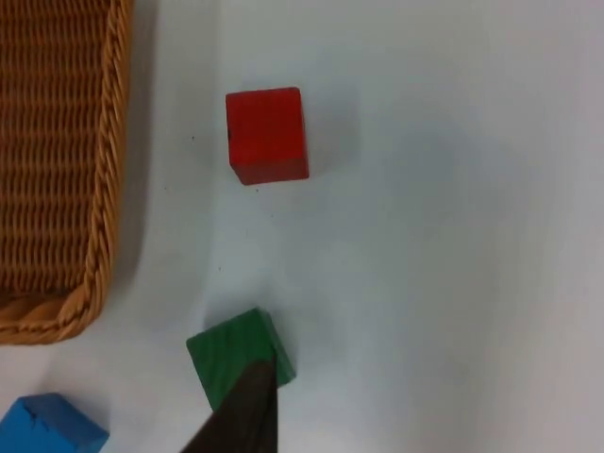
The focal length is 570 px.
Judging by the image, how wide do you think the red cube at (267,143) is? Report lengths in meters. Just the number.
0.049

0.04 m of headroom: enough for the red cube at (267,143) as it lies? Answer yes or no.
No

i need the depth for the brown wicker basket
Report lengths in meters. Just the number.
0.432

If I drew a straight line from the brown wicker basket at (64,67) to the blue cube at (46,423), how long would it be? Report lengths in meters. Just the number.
0.254

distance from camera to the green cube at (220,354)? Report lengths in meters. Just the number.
0.345

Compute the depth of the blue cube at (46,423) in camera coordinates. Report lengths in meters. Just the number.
0.346

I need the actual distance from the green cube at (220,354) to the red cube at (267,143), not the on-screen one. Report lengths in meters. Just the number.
0.135

